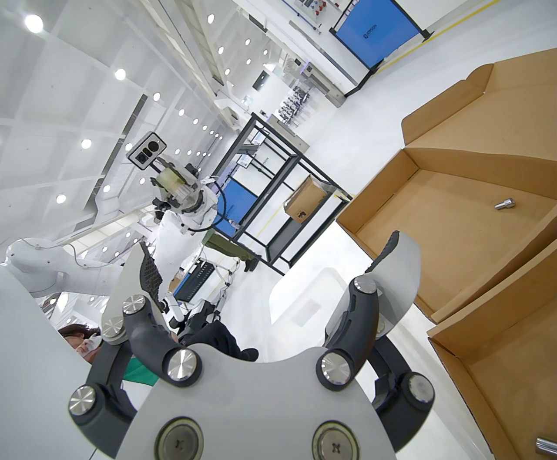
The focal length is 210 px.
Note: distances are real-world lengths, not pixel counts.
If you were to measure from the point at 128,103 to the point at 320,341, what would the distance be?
4.91m

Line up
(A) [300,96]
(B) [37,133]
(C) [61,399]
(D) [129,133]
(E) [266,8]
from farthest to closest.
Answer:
(A) [300,96] → (D) [129,133] → (E) [266,8] → (B) [37,133] → (C) [61,399]

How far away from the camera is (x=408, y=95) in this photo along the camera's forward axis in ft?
6.69

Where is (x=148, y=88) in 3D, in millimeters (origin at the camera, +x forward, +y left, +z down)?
(3899, 2195, -2720)

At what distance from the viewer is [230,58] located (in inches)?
195.64

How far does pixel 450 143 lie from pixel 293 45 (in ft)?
16.03

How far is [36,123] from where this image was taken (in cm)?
261.0

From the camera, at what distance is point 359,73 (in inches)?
146.36

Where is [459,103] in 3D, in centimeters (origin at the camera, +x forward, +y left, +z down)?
(39.4, -41.6, -26.8)

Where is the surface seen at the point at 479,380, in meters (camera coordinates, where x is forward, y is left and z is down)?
(0.193, -0.228, 0.156)

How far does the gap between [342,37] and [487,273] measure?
4.87m

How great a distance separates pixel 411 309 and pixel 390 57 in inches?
191.08

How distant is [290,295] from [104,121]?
180.15 inches

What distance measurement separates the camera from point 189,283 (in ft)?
12.25

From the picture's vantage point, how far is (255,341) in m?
1.93

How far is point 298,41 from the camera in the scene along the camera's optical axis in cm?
362.0

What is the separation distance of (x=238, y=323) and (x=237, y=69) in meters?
5.77

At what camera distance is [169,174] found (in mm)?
405

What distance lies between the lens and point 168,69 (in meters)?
4.02

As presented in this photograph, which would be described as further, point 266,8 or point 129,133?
point 129,133

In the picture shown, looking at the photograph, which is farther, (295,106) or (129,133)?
(295,106)

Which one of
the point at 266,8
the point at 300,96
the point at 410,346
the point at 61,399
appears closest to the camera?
the point at 410,346

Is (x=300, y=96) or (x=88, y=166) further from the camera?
(x=300, y=96)
